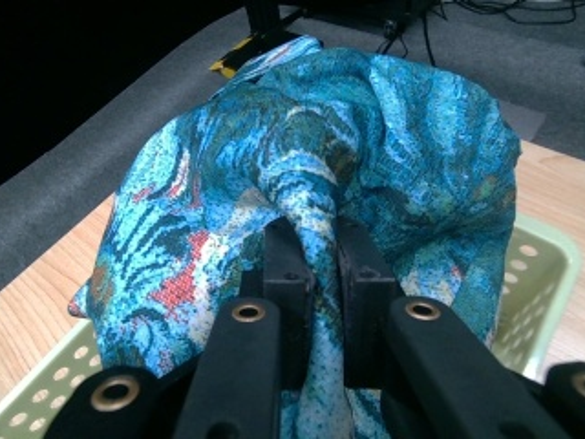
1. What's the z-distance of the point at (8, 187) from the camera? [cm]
133.4 cm
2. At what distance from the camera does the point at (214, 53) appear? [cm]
162.0 cm
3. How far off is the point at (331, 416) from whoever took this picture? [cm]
7.9 cm
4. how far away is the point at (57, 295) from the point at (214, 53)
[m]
1.493 m
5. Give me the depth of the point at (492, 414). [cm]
5.0 cm
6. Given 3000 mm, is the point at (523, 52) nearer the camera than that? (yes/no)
yes
